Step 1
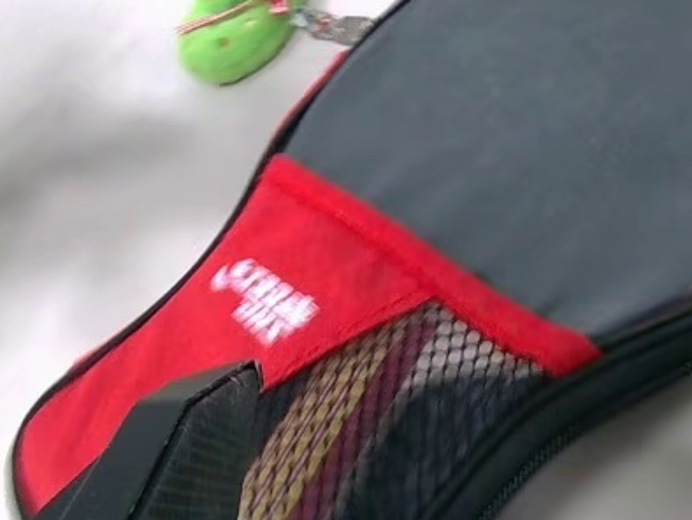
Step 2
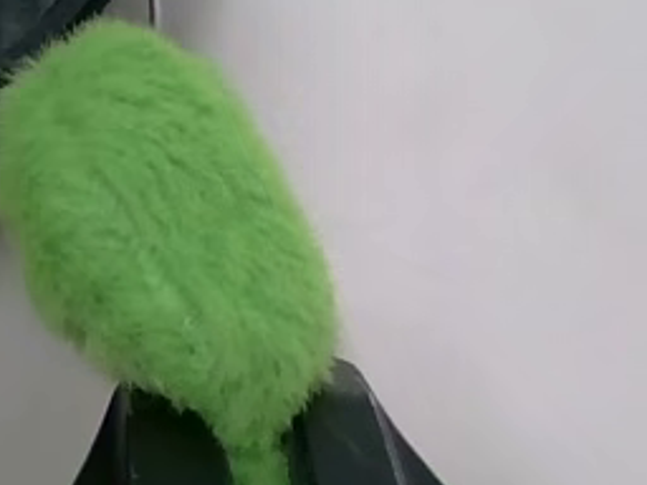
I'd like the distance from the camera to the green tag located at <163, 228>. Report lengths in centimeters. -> 7.8 cm
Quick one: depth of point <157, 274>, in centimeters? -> 7.7 cm
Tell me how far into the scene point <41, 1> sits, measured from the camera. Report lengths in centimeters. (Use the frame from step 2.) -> 11.4 cm
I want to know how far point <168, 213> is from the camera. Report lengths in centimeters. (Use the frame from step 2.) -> 7.9 cm
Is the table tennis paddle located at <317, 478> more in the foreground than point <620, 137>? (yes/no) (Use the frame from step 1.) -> yes
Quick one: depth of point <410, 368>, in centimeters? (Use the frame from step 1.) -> 14.5 cm
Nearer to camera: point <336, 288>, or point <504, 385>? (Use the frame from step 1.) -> point <504, 385>
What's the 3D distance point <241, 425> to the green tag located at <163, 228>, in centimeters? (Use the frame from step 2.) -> 1.7 cm
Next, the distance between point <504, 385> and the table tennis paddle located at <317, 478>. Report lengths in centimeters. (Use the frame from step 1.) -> 4.3 cm
